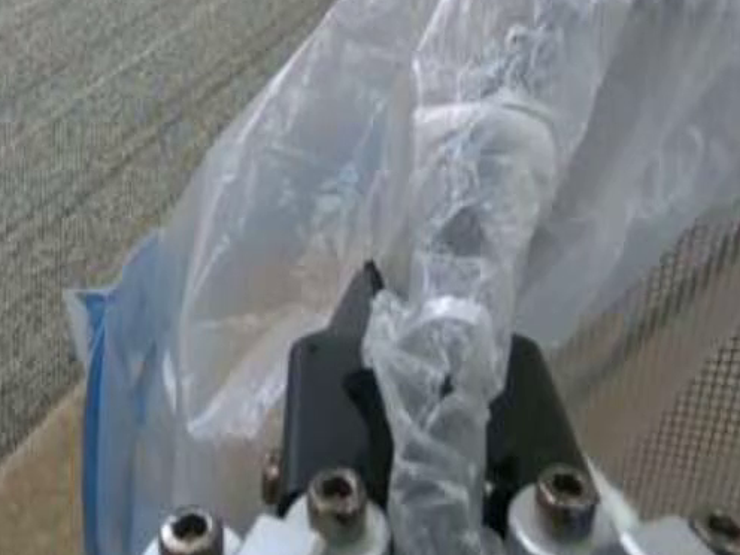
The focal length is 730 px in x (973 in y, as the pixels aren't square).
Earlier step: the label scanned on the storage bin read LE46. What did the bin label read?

The bin label read LE46.

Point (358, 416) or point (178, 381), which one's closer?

point (358, 416)

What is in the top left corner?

Grey textured carpet

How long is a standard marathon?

A standard marathon is about 42.2 kilometres long.

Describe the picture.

A robot gripper with black fingers and metal bolts is at a clear, crumpled plastic bag with a blue edge, with grey carpet and dark mesh nearby.

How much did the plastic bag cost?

I can't tell the bag's price from the photo.

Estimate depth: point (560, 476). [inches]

3.9 inches

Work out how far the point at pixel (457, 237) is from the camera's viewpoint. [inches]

4.6 inches

